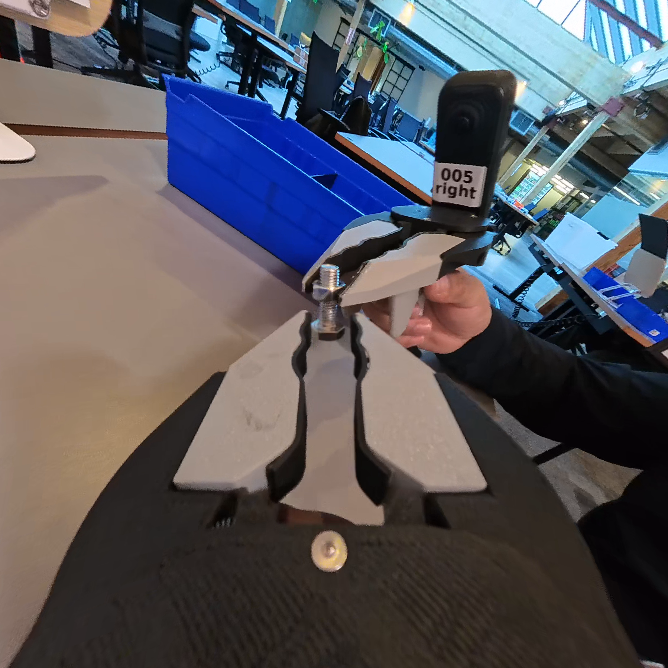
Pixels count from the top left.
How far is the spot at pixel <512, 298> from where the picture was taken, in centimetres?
It's roughly 381.8 cm from the lens.
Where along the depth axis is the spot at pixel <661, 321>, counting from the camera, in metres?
It's 1.664 m away.
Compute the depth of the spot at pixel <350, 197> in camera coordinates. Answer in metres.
It's roughly 0.484 m from the lens.
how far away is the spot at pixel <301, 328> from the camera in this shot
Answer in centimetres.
The camera is 11.7 cm from the spot at pixel <301, 328>.
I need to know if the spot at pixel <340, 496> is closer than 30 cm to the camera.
Yes
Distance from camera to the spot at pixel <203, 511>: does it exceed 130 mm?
No
